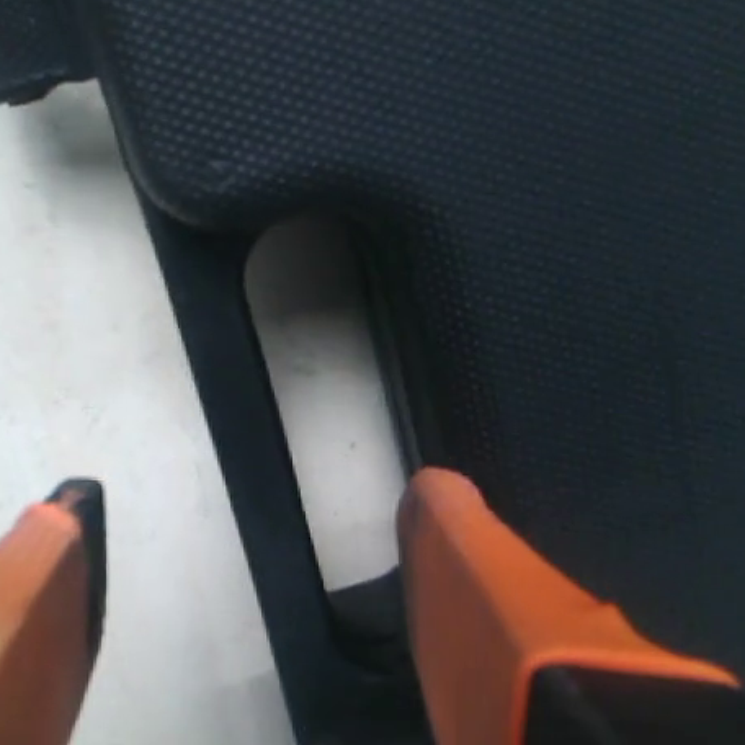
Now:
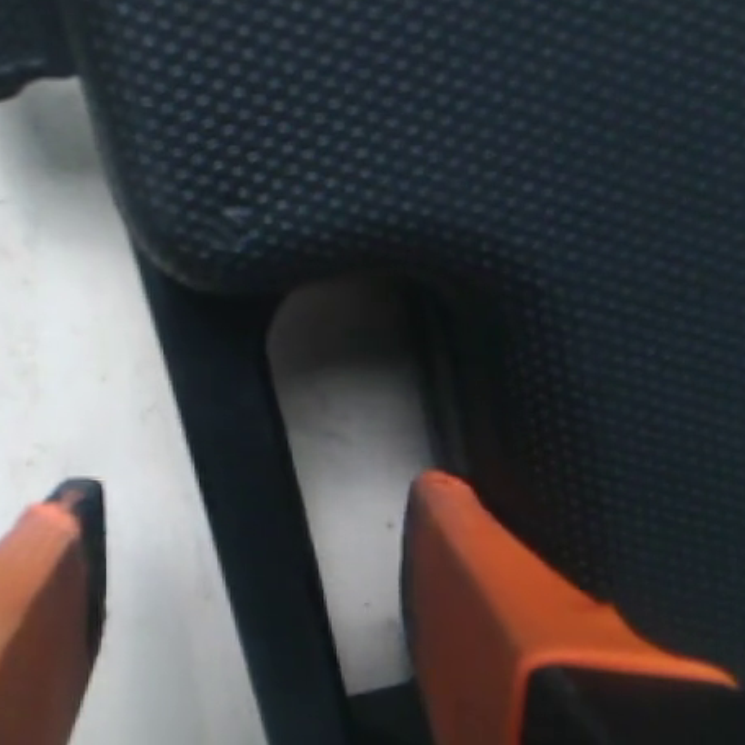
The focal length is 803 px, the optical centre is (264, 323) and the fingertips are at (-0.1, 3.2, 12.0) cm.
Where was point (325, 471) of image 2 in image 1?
[298, 398]
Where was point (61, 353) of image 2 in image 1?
[80, 309]
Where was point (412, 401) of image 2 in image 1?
[363, 337]
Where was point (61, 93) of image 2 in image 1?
[80, 95]
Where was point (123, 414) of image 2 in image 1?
[132, 359]
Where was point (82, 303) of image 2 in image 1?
[96, 267]
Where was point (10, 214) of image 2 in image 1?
[37, 196]
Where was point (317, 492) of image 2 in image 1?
[293, 415]
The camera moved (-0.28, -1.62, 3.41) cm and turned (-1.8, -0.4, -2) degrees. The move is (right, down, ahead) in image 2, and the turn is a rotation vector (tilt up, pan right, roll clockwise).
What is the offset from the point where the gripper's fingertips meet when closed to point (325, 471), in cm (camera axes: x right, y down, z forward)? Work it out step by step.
Same point in image 1: (298, 398)
Lens distortion: small
Corrected for the turn = (298, 398) rotated by (1.8, 0.4, 2) degrees = (301, 374)
Shift in y = 374 − 471 = -97 px
Pixels from centre = 374 − 323 = 51 px
Depth = (focal length × move down − pixels from centre × move ahead) / shift = (803 × (-1.62) − 51 × 3.41) / (-97) = (-1300.86 − 173.91) / (-97) = -1474.77 / (-97) = 15.2 cm
Right of the camera = (x − centre x) × depth / focal length = (325 − 264) × 15.2 / 803 = 1.2 cm
Down from the camera = (y − centre y) × depth / focal length = (471 − 323) × 15.2 / 803 = 2.8 cm
Offset = (right, down, depth) − fingertips = (1.2, 2.8, 15.2) − (-0.1, 3.2, 12.0) = (1.3, -0.4, 3.2) cm
Is that point where the fingertips would close? no
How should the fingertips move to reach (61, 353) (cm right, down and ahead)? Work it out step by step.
Same point in image 1: (80, 309)
Lens distortion: small
Corrected for the turn = (80, 309) rotated by (1.8, 0.4, 2) degrees = (87, 277)
Shift in y = 277 − 353 = -76 px
Pixels from centre = 277 − 323 = -46 px
Depth = (focal length × move down − pixels from centre × move ahead) / shift = (803 × (-1.62) − (-46) × 3.41) / (-76) = (-1300.86 − (-156.86)) / (-76) = -1144 / (-76) = 15.1 cm
Right of the camera = (x − centre x) × depth / focal length = (61 − 264) × 15.1 / 803 = -3.8 cm
Down from the camera = (y − centre y) × depth / focal length = (353 − 323) × 15.1 / 803 = 0.6 cm
Offset = (right, down, depth) − fingertips = (-3.8, 0.6, 15.1) − (-0.1, 3.2, 12.0) = (-3.7, -2.6, 3.1) cm
Is that point where the fingertips would close? no
